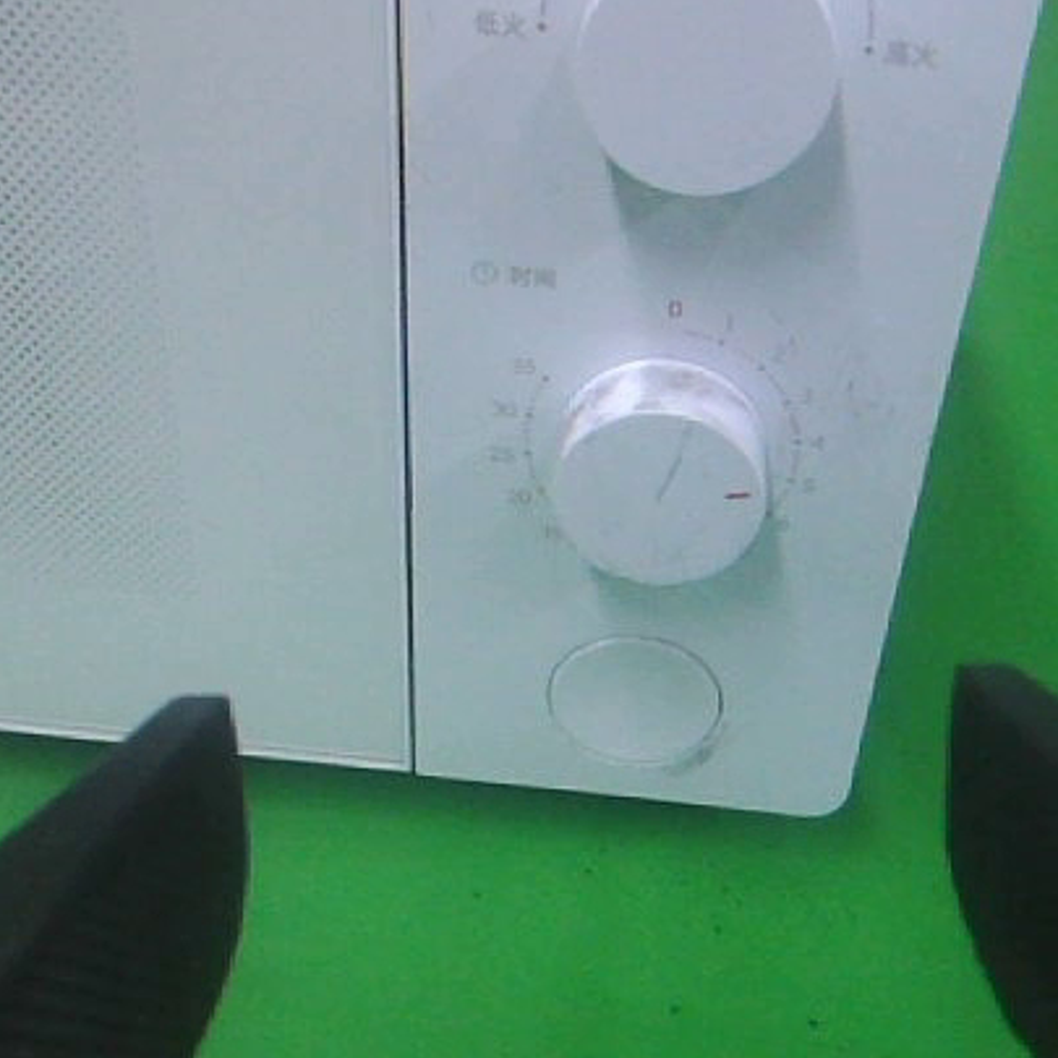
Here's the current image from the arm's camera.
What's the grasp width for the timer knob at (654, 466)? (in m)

0.035

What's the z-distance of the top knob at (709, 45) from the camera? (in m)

0.179

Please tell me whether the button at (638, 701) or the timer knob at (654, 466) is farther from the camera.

button

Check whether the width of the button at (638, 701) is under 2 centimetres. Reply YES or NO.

NO

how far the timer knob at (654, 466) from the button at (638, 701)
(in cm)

7.1

